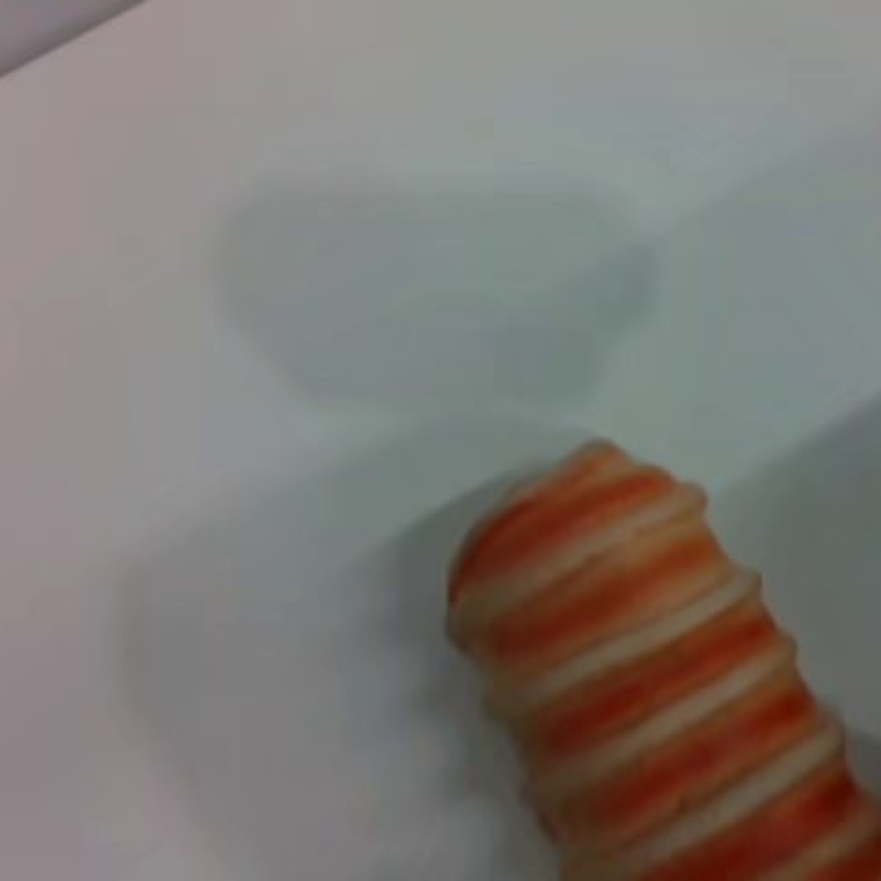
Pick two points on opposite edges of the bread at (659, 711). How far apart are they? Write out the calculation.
True span ~ 6.1 cm
Edge pixels: (525, 782), (793, 641)
Span in pixels = sqrt((793 - 525)**2 + (782 - 641)**2) = 303 px
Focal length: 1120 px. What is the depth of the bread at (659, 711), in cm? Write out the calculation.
Distance from the camera = focal length * true span / span in pixels = 1120 * 6.1 / 303 = 22.5 cm
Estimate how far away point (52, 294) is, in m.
0.283
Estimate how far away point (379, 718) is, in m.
0.258
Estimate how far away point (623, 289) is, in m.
0.280
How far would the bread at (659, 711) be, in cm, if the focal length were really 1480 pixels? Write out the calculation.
Distance from the camera = focal length * true span / span in pixels = 1480 * 6.1 / 303 = 29.8 cm
